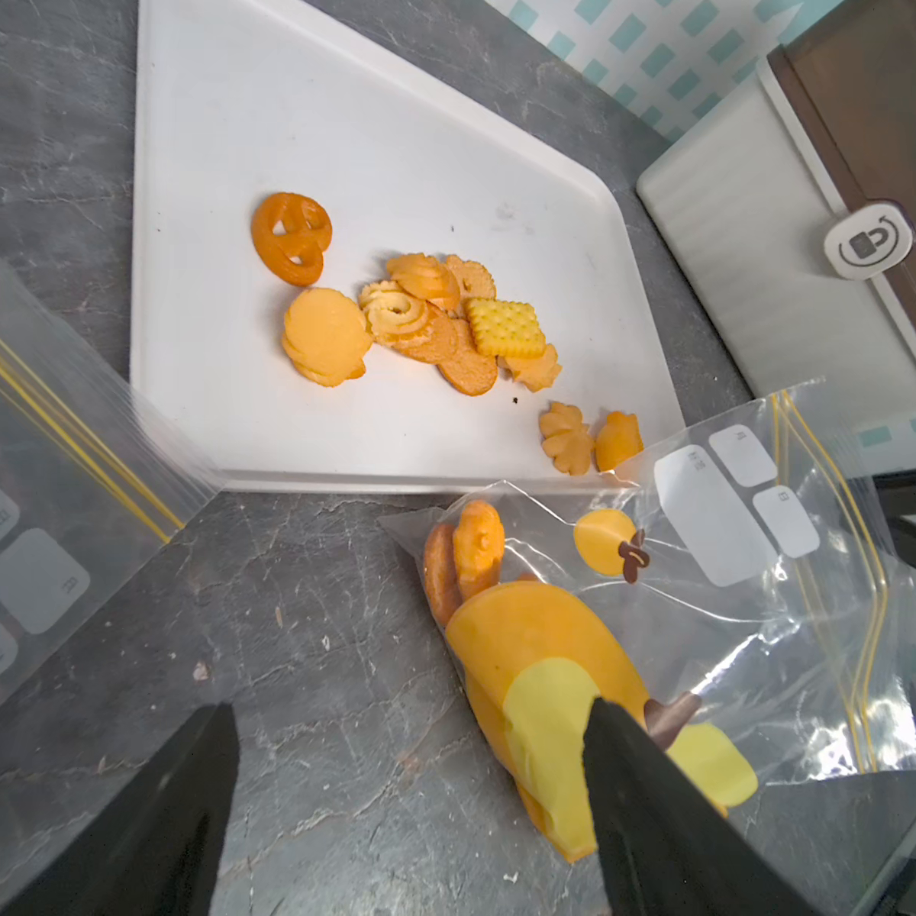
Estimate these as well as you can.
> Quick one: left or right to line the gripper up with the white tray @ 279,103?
left
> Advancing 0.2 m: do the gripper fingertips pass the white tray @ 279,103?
no
